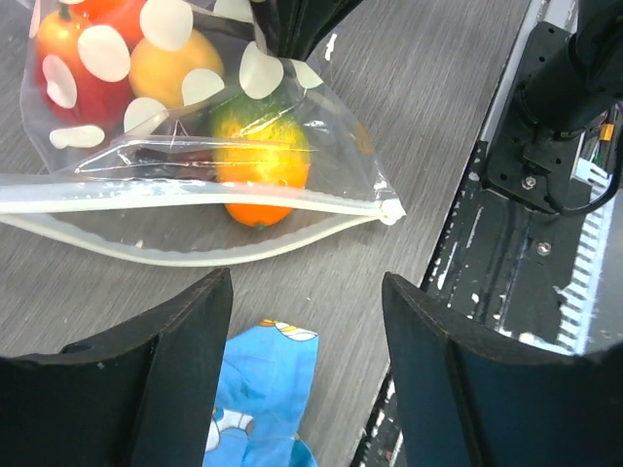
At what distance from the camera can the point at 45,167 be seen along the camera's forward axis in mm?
271

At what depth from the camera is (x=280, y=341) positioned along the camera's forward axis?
25.2 centimetres

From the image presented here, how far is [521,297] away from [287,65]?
9.34 inches

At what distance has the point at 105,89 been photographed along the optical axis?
0.219 m

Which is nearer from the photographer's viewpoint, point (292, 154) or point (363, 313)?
point (292, 154)

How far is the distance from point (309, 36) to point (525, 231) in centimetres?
22.6

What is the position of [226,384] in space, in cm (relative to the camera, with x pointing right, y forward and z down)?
(-5.2, 23.4, 9.2)

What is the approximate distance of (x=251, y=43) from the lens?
200 mm

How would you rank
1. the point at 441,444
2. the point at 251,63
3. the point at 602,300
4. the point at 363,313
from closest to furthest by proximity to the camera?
the point at 441,444, the point at 251,63, the point at 363,313, the point at 602,300

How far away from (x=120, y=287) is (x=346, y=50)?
0.272 metres

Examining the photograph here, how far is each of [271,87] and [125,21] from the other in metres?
0.084

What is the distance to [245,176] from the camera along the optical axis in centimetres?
23.0

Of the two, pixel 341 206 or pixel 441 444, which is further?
pixel 341 206

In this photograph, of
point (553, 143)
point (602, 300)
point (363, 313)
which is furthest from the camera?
point (553, 143)

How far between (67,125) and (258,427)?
0.215 m

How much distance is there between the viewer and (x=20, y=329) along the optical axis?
238 mm

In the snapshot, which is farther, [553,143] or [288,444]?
[553,143]

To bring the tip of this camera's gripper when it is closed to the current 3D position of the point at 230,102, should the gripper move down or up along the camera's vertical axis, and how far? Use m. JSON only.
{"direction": "up", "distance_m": 0.092}

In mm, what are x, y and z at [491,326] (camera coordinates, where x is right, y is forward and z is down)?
(133, 282, 68)

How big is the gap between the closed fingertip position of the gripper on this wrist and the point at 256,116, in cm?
11.6

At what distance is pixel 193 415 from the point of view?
3.92 inches

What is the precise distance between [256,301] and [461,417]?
205 millimetres

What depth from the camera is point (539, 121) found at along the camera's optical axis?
323mm

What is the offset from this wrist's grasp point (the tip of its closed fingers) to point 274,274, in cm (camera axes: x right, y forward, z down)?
(-2.5, 12.2, 1.1)

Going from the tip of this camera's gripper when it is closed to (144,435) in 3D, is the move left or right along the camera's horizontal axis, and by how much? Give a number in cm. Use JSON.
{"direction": "left", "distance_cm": 3.0}

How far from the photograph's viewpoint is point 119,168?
0.676ft

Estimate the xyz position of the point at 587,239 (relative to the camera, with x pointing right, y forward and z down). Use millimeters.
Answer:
(229, 314, 4)
